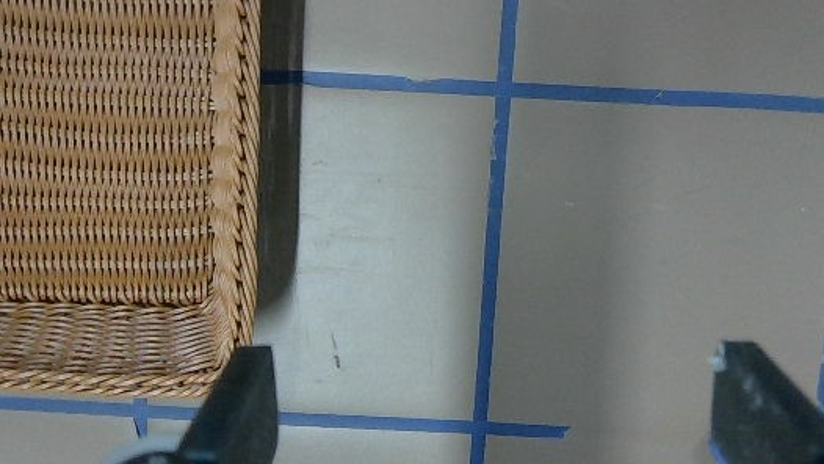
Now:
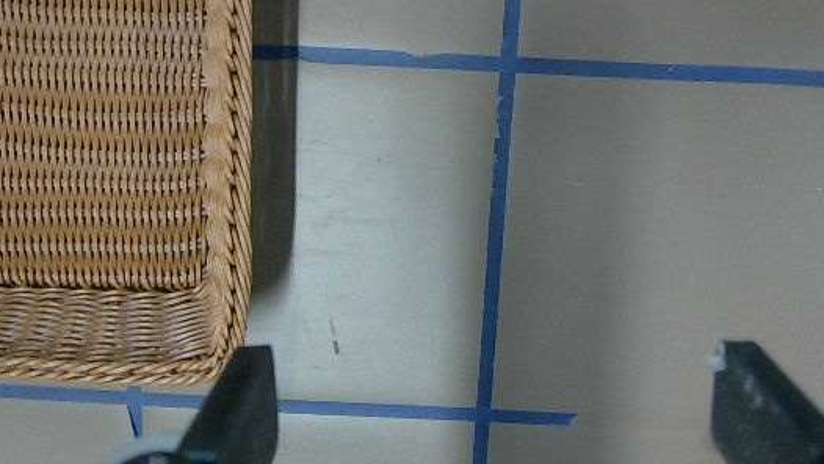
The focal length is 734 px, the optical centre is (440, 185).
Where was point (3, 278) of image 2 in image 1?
[16, 293]
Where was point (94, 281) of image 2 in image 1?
[104, 296]
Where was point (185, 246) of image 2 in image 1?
[192, 263]
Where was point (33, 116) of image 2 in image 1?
[48, 137]
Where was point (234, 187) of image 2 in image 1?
[241, 206]
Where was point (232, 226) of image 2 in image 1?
[239, 244]
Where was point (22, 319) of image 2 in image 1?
[34, 333]
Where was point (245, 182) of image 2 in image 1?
[252, 202]
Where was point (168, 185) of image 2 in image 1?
[176, 204]
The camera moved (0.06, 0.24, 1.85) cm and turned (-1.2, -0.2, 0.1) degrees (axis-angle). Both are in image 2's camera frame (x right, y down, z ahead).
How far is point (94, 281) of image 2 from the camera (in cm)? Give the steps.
Same point in image 1: (104, 296)
Lens distortion: small
Without the rotation = (104, 296) rotated by (1.2, 0.2, -0.1) degrees = (108, 281)
Disparity in x = 108 - 94 = 14 px
Pixels from centre = 108 - 440 = -332 px
Depth = (focal length × move right - pixels from centre × move ahead) / disparity = (734 × 0.06 - (-332) × 1.85) / 14 = (44.04 - (-614.2)) / 14 = 658.24 / 14 = 47.0 cm
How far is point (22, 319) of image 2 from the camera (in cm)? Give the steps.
Same point in image 1: (34, 333)
Lens distortion: small
Without the rotation = (34, 333) rotated by (1.2, 0.2, -0.1) degrees = (39, 318)
Disparity in x = 39 - 22 = 17 px
Pixels from centre = 39 - 440 = -401 px
Depth = (focal length × move right - pixels from centre × move ahead) / disparity = (734 × 0.06 - (-401) × 1.85) / 17 = (44.04 - (-741.85)) / 17 = 785.89 / 17 = 46.2 cm
